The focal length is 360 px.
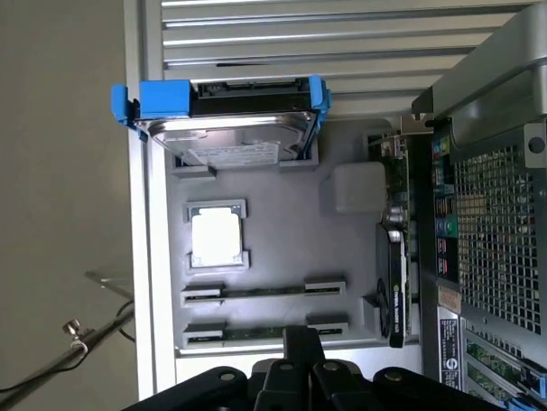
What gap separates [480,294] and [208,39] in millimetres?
329

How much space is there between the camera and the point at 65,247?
1.211m

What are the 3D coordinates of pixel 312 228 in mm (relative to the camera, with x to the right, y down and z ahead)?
(37, 22, 335)

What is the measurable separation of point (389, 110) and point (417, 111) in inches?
1.19

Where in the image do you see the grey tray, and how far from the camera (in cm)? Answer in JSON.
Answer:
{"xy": [282, 229], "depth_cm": 33.5}

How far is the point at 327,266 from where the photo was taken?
1.093 feet

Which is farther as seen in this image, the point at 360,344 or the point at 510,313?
the point at 360,344

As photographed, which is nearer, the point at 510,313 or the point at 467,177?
the point at 510,313

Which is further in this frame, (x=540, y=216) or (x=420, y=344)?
(x=420, y=344)

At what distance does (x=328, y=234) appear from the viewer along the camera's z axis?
334 millimetres

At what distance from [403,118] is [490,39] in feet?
0.239

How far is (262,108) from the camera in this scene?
7.43 inches

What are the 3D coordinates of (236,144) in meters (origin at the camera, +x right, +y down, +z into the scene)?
(-0.024, -0.040, 0.232)

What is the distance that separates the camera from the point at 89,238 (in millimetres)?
1208

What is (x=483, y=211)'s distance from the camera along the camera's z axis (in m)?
0.250

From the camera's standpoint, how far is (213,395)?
3.68 inches

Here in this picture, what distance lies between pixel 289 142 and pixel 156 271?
0.196 meters

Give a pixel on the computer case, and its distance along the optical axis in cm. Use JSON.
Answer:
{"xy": [499, 165], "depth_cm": 23.0}

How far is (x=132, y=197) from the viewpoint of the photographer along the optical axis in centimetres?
34.3
